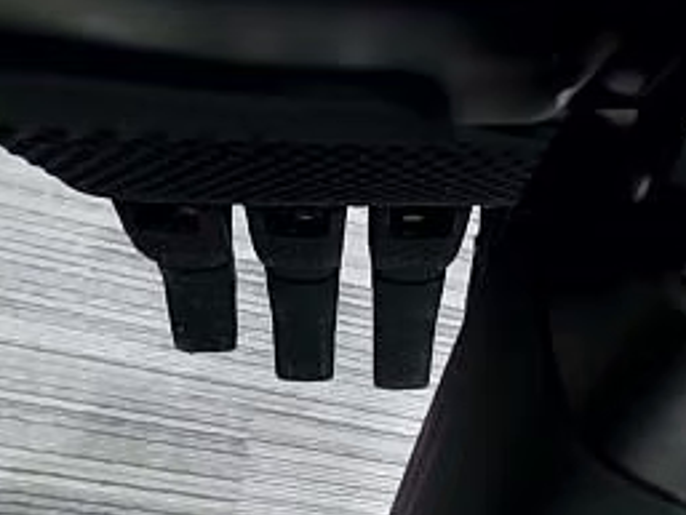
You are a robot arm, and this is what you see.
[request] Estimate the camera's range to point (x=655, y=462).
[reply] approximately 5.6 cm
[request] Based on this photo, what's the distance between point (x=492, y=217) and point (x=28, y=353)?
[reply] approximately 53.0 cm
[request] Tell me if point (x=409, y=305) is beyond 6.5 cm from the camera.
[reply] yes
